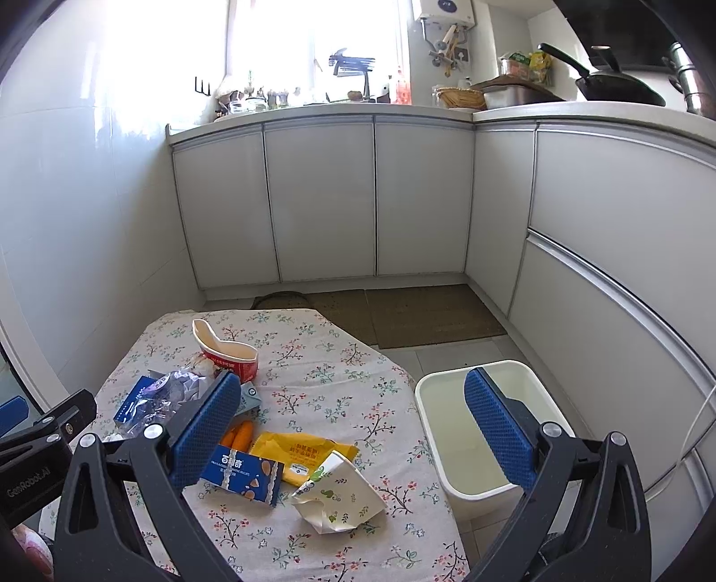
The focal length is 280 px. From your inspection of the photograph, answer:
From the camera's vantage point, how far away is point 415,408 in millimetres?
369

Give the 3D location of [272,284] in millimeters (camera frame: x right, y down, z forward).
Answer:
(-344, -51, 1155)

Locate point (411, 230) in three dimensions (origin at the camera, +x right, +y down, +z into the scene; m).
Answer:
(0.236, -0.261, 1.062)

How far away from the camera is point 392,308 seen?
42.57 inches

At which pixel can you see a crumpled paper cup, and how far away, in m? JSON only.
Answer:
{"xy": [340, 493], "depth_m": 0.234}

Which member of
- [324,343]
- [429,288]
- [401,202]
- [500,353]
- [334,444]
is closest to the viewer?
[334,444]

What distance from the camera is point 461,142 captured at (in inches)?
34.86

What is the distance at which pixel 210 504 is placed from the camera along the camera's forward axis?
0.23m

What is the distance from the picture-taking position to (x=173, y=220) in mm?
900

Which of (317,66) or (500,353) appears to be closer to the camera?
(500,353)

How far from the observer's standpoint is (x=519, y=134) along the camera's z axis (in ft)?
2.00

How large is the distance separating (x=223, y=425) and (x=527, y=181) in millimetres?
869

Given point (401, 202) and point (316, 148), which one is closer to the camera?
point (316, 148)

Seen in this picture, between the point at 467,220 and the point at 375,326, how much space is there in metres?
0.58

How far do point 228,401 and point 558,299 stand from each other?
0.75 meters

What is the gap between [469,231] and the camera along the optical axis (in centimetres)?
107.0

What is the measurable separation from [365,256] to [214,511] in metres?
1.00

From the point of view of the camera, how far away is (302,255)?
3.568ft
